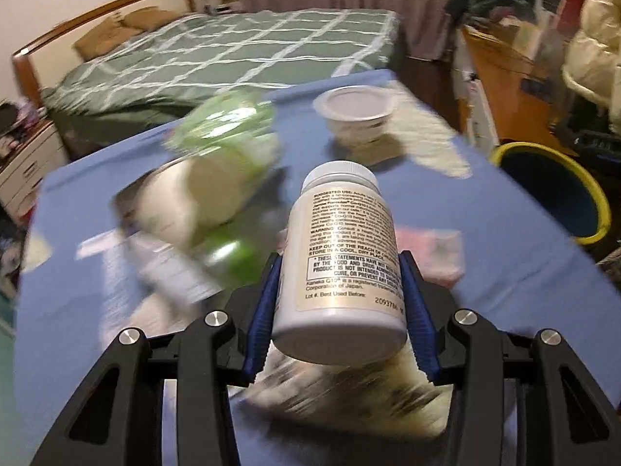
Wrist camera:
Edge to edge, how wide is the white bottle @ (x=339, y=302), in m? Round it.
Around 0.04 m.
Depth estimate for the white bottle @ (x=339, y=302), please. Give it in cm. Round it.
Around 8 cm.
